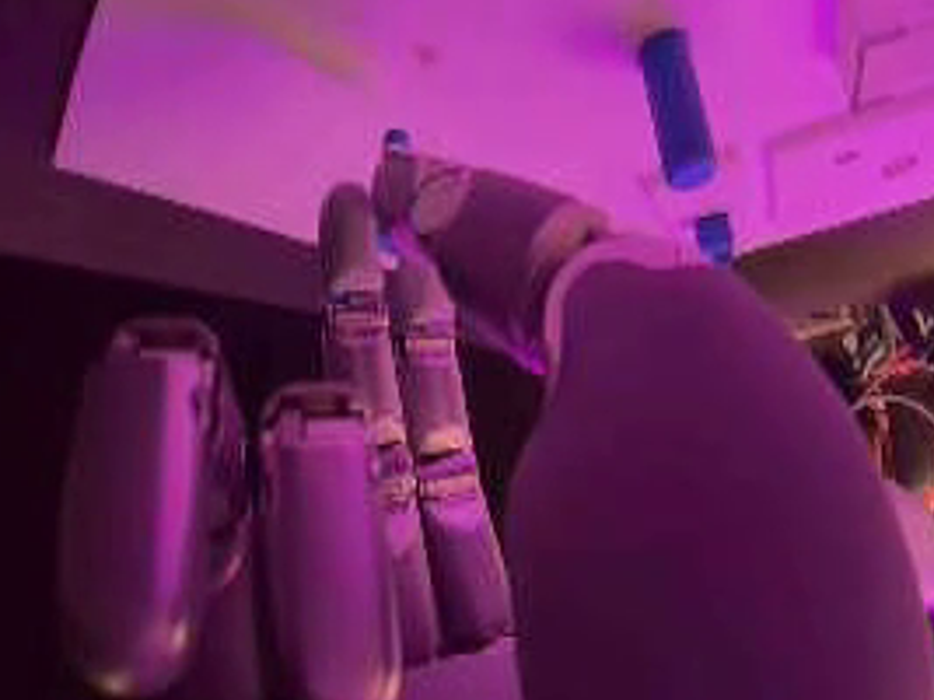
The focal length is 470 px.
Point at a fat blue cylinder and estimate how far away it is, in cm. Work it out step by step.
Location: (673, 96)
Endpoints: (663, 33), (693, 188)
Size in the image = sqrt((693 - 663)^2 + (188 - 33)^2) = 158 px
Physical size ≈ 4.0 cm
Distance from the camera = focal length * physical size / size in the image = 470 * 4.0 / 158 = 11.9 cm
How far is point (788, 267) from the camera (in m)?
0.414
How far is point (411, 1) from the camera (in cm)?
10.5
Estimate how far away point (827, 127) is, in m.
0.183
